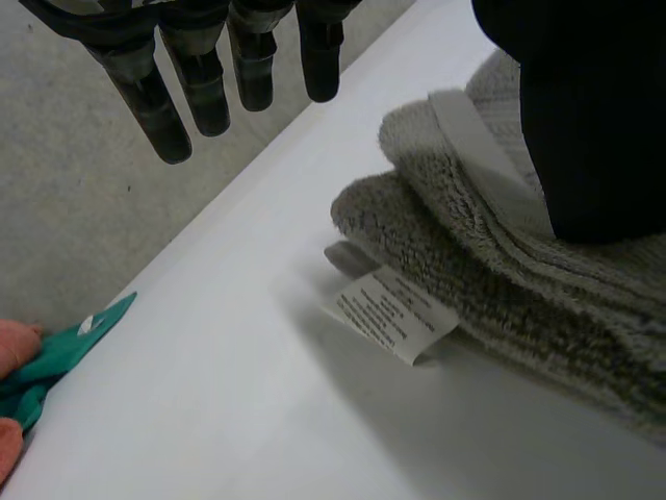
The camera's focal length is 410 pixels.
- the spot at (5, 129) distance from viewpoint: 54.1cm
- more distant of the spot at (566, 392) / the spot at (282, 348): the spot at (282, 348)
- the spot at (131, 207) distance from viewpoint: 62.4cm
